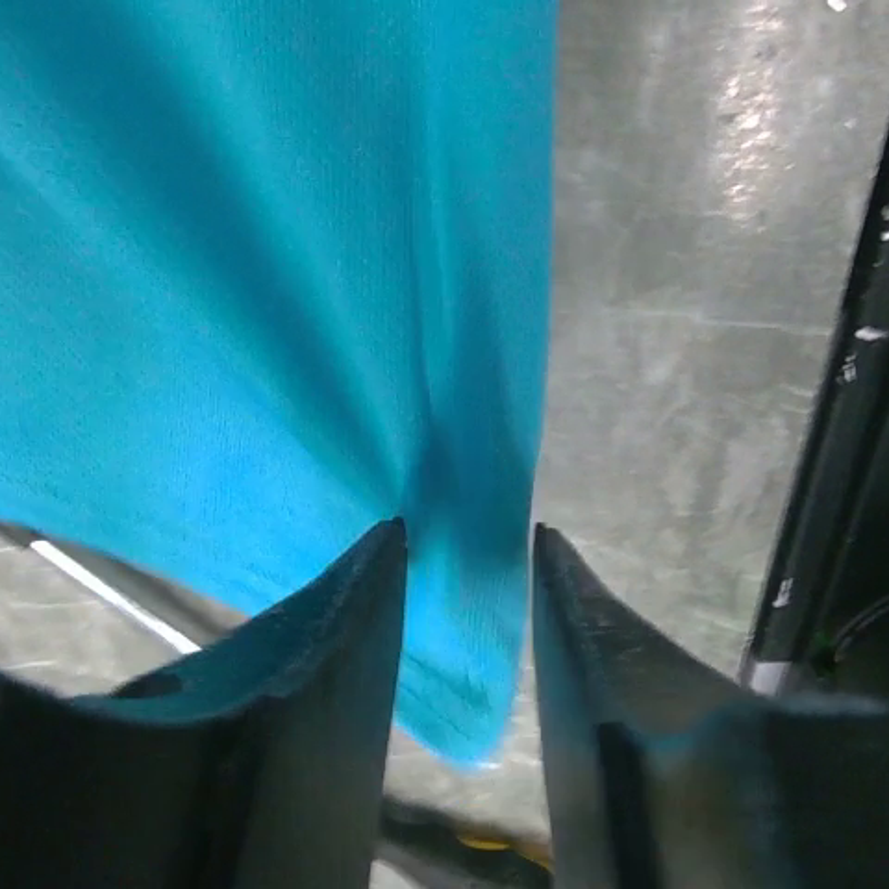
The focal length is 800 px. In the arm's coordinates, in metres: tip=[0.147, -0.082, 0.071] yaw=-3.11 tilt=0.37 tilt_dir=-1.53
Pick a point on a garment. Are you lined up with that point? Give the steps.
Garment: at (136, 232)
Spot straight below the gripper: (476, 437)
Error right in the image ≈ -0.074 m
Error up in the image ≈ 0.044 m
Image right, in the arm's axes = (cos(yaw), sin(yaw)) = (cos(-3.11), sin(-3.11)) = (-1.000, -0.032)
Image up, in the arm's axes = (-sin(yaw), cos(yaw)) = (0.032, -1.000)
Move = error right × image right + error up × image up = -0.074 × (-1.000, -0.032) + 0.044 × (0.032, -1.000) = (0.075, -0.042) m
Target = tip + move = (0.147, -0.082) + (0.075, -0.042) = (0.222, -0.124) m
Length of the move = √(0.075² + (-0.042)²) = 0.086 m
Lined up (within 0.02 m)? 0.086 ≥ 0.02, so no
